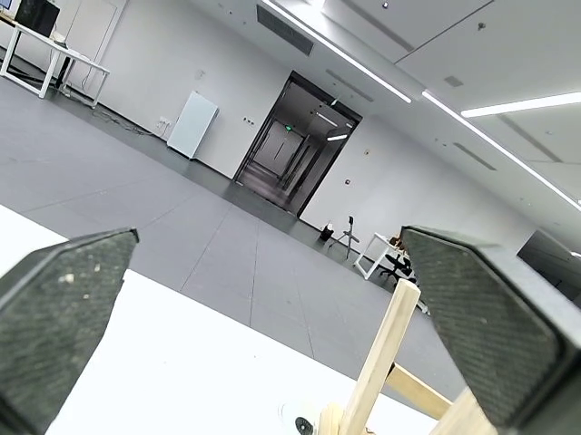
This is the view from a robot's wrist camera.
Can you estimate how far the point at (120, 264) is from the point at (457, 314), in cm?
9.7 cm
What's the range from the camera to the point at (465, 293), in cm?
6.5 cm
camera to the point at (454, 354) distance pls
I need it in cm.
6.9 cm
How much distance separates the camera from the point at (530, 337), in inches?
2.0 in
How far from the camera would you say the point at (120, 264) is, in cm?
8.8 cm
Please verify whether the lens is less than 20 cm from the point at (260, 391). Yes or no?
no
